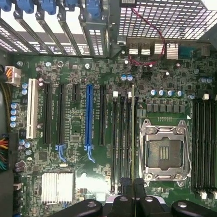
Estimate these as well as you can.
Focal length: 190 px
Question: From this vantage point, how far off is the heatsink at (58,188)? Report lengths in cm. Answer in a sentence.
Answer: Its depth is about 27.9 cm.

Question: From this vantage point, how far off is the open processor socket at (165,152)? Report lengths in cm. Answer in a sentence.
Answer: Its depth is about 28.4 cm.

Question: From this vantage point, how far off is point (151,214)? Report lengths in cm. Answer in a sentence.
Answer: Its depth is about 8.2 cm.

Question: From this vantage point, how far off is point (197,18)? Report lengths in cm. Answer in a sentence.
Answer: Its depth is about 20.2 cm.

